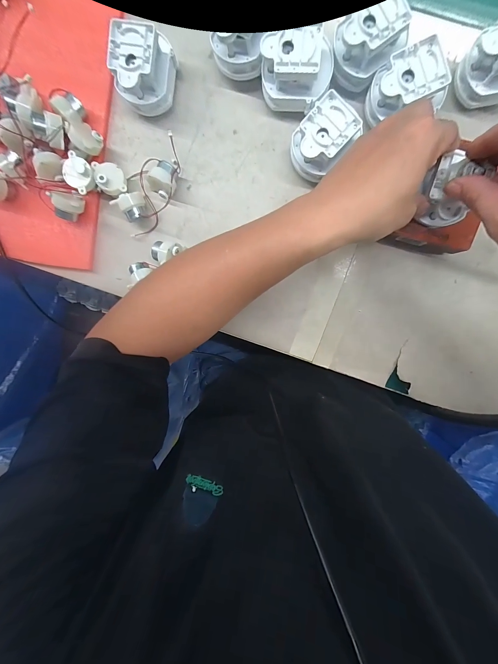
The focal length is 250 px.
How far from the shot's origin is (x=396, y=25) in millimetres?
223

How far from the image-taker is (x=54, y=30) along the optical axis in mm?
283

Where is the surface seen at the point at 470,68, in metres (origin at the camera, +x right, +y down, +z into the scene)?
(0.213, -0.253, 0.243)

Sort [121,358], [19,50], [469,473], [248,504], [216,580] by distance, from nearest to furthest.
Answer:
[216,580], [248,504], [121,358], [19,50], [469,473]

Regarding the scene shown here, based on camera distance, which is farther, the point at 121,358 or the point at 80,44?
the point at 80,44

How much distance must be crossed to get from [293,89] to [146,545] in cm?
39.8

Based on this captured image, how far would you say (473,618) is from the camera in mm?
143

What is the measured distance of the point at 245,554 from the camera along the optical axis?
15.3 cm

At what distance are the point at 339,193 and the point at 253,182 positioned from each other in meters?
0.146

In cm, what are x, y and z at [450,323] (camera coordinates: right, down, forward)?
(24.1, -1.0, 30.3)

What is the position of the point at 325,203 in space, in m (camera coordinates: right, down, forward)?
(0.057, -0.096, 0.188)

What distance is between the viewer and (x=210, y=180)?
299 millimetres

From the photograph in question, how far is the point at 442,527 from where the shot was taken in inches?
7.11

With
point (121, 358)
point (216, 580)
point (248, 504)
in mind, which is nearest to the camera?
point (216, 580)

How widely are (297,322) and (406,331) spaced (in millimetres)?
131

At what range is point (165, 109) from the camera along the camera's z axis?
283 millimetres

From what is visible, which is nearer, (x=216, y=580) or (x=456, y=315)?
(x=216, y=580)

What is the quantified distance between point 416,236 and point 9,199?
47.4 cm

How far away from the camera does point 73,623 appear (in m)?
0.113

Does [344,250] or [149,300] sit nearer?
[149,300]

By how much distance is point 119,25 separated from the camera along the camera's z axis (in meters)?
0.242

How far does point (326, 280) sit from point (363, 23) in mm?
228

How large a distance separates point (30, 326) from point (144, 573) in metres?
0.698
